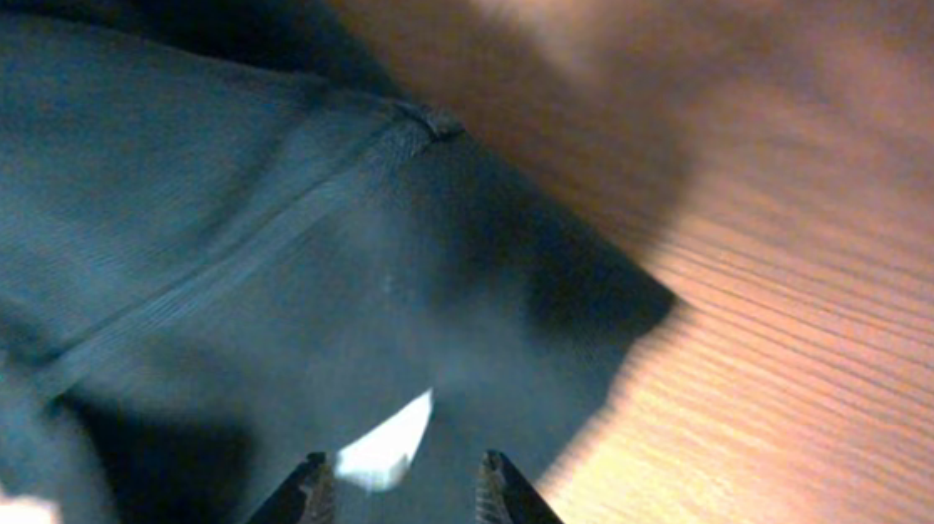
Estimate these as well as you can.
<question>tell me up or down in the wrist image to point at the garment at (213, 250)</question>
<answer>up</answer>
<question>Give the along-axis distance from the fingertip plane to the garment at (213, 250). Give it in centimeters.</question>
<answer>7.4</answer>
<question>Tell me the sideways offset of the garment at (213, 250) relative to the end effector. Give it in centimeters. Use signs: + is left.</question>
<answer>5.6</answer>
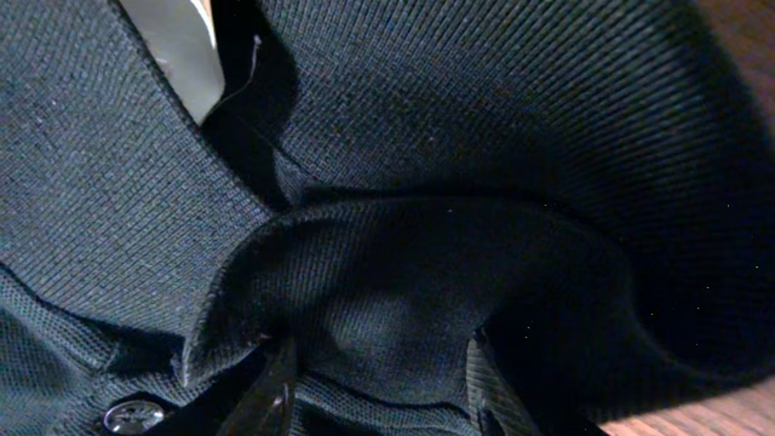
<question>tell me up or down in the wrist image to point at the garment at (480, 164)</question>
<answer>up</answer>
<question>Give the along-axis distance from the fingertip plane to the garment at (480, 164). Give it in centimeters.</question>
<answer>0.7</answer>
<question>Tell me the sideways offset of the garment at (480, 164) relative to the end effector. Give it in centimeters. Count left as positive.</question>
<answer>-2.0</answer>
